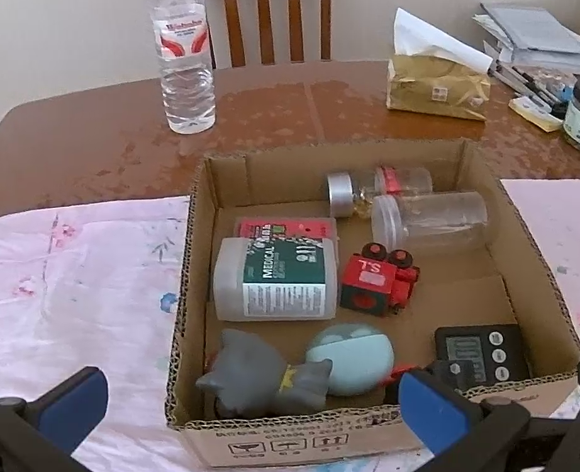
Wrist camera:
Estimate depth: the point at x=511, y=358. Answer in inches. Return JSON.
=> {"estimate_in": 11.8}
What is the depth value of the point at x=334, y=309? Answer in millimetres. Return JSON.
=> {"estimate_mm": 315}
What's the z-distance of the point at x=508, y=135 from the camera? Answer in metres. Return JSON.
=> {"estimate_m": 0.542}
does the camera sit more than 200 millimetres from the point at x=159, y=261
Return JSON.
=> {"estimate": true}
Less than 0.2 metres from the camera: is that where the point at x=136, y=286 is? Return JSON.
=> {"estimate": false}
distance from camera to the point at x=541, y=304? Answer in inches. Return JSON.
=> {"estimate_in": 11.5}
